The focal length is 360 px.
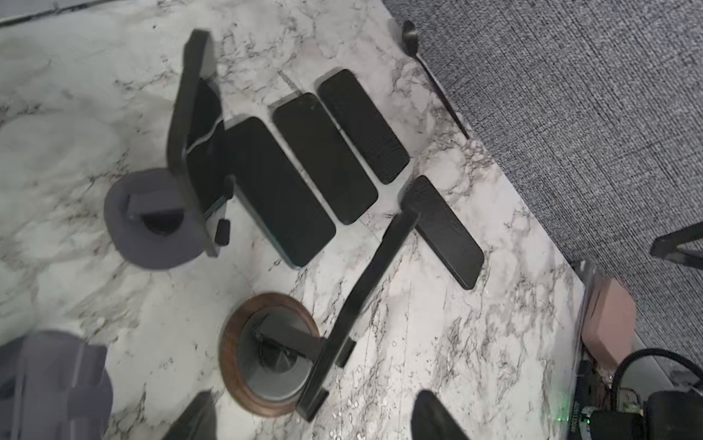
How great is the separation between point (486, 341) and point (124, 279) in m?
0.426

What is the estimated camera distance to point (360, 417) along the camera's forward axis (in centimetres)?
34.3

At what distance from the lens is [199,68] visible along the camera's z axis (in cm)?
15.0

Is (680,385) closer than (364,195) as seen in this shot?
No

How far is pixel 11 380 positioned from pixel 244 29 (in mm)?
373

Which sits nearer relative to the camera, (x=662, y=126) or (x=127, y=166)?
(x=127, y=166)

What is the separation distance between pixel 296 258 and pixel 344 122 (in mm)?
187

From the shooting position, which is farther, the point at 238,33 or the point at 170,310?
the point at 238,33

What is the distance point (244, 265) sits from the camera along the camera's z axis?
31.7cm

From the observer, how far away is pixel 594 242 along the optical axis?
727mm

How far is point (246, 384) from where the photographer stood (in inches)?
11.01

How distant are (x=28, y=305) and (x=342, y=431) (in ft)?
0.868

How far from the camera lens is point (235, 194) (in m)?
0.331

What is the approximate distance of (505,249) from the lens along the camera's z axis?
0.584m

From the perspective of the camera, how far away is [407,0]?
0.649 m

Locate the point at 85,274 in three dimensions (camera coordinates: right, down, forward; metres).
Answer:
(-0.194, 0.037, 0.240)

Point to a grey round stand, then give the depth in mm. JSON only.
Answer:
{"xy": [145, 222], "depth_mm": 272}

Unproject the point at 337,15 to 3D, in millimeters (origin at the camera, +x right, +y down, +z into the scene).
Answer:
(-23, -281, 518)
